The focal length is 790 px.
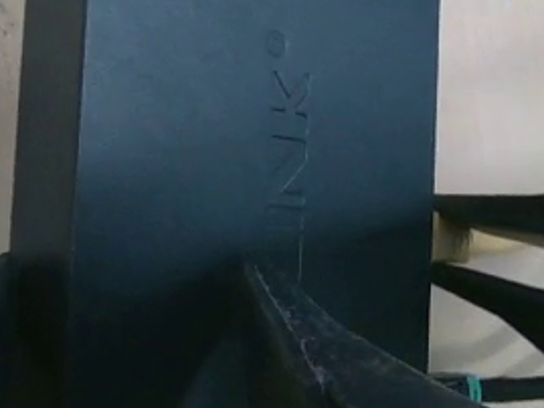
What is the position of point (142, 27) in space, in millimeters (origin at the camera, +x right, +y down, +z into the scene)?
(-22, -31, 135)

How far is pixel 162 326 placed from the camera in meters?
0.139

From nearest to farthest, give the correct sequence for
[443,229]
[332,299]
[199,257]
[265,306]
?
[265,306] → [199,257] → [332,299] → [443,229]

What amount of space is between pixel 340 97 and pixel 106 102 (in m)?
0.058

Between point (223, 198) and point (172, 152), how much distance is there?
0.047ft

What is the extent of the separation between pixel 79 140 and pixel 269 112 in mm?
43

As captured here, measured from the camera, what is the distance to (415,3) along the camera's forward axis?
0.616 feet

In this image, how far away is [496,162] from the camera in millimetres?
264

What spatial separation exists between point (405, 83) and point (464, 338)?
3.92 inches

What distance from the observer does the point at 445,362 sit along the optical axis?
9.70 inches

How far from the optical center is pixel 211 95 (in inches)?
5.73

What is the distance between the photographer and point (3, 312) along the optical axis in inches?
5.06

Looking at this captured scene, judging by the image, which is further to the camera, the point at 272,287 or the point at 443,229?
the point at 443,229

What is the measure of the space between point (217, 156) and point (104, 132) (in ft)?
0.080

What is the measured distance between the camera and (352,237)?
0.571ft

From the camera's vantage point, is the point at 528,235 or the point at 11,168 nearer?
the point at 11,168

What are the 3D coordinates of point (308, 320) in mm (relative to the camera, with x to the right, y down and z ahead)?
(5, 16, 111)

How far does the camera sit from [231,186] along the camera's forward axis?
149 mm

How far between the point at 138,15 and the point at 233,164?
3.3 cm

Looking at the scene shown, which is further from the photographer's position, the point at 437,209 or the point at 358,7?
the point at 437,209

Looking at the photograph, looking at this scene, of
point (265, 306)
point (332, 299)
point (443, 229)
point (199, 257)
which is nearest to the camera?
point (265, 306)

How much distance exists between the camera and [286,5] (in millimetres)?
158

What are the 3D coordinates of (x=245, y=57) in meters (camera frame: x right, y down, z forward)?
(-0.005, -0.028, 0.151)
